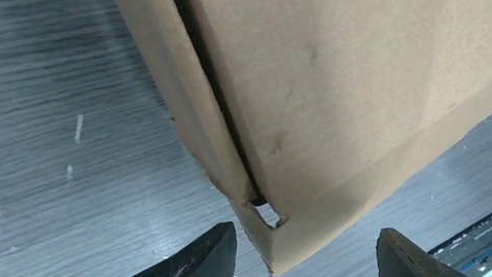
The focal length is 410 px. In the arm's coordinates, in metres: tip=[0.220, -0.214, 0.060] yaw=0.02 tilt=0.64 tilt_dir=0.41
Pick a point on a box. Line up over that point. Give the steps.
Box: pixel (320, 62)
Where the gripper would land: (239, 162)
Gap right in the image ~ -0.005 m, ignoring height (the point only appears right of the landing spot because of the viewpoint)
Gap up in the image ~ 0.069 m
Image right, in the arm's axes = (cos(yaw), sin(yaw)) = (cos(0.02), sin(0.02)) = (1.000, 0.020)
Image up, in the arm's axes = (-sin(yaw), cos(yaw)) = (-0.020, 1.000)
Move = gap right * image right + gap up * image up = -0.005 * (1.000, 0.020) + 0.069 * (-0.020, 1.000) = (-0.006, 0.069) m
Goal = tip + move = (0.220, -0.214) + (-0.006, 0.069) = (0.214, -0.145) m
Distance to move = sqrt((-0.006)**2 + 0.069**2) = 0.069 m
Lined up before moving (within 0.02 m)? 0.069 >= 0.02, so no
